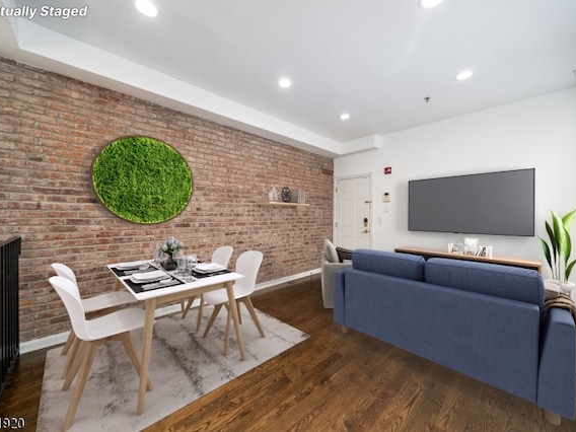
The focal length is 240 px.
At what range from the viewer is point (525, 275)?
1.52m

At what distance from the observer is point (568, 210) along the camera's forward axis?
2899mm

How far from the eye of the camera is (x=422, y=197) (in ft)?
13.4

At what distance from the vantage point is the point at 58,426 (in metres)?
1.47

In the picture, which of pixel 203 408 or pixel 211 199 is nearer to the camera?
pixel 203 408

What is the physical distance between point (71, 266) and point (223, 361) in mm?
1818

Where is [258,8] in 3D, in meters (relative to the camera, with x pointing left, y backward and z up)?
(0.22, -1.86, 1.58)

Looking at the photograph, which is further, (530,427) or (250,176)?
(250,176)

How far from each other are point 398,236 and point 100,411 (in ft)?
14.5

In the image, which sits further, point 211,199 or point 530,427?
point 211,199

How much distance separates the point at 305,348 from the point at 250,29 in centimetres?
286

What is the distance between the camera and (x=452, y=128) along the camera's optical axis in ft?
12.6

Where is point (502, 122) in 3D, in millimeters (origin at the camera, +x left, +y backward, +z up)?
(-3051, -3369, 1332)

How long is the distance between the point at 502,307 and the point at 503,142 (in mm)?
3007

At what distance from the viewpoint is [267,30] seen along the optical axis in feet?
6.82

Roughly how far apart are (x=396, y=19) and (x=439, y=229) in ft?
10.2

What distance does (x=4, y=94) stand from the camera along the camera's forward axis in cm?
218

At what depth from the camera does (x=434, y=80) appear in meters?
2.78

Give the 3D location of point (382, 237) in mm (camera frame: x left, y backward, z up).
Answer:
(-1852, -4674, -423)

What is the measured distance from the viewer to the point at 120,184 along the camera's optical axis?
8.93 ft

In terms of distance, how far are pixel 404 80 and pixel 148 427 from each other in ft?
12.5

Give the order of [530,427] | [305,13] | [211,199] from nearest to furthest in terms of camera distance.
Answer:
[530,427] < [305,13] < [211,199]

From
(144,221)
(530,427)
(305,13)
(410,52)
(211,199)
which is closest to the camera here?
(530,427)
